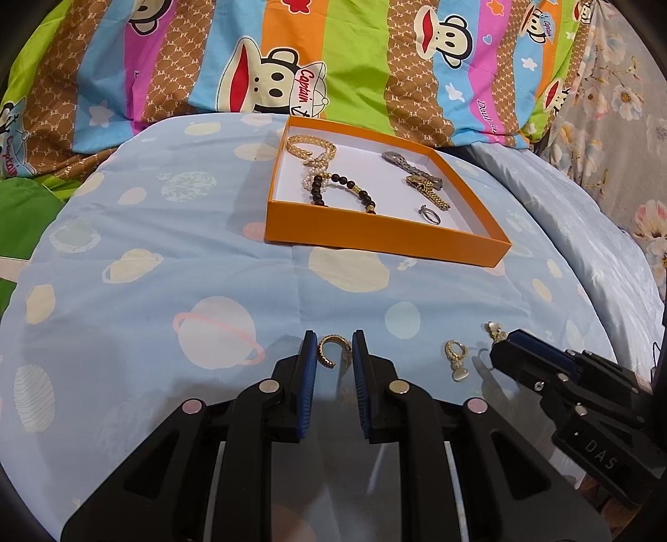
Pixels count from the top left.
From where the camera sits, does point (233,139) lie nearer than point (485,124)?
yes
Estimate the true distance between point (183,267) and point (477,294). Roughly is fine.
0.21 m
What's the camera depth reading for point (159,172)? Roughly is fine.
0.20 m
Find the distance between point (391,227) and the camera. Roughly is fine.
0.17 m
What's the z-distance of point (477,294) from the camera? Roughly is fine.
0.18 m
